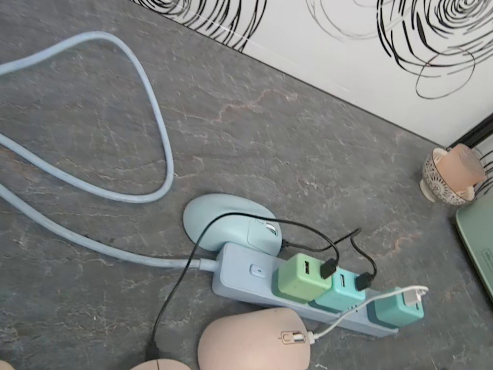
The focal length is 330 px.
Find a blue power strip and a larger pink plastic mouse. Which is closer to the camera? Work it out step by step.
Blue power strip: at (244, 272), depth ~ 32.1 cm
Larger pink plastic mouse: at (254, 346), depth ~ 28.2 cm
Depths: 28.2 < 32.1
Closer to the camera: larger pink plastic mouse
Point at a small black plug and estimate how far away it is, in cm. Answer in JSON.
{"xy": [327, 270], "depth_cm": 30.3}
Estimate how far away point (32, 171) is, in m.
0.290
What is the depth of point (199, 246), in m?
0.337
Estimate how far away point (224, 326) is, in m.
0.290
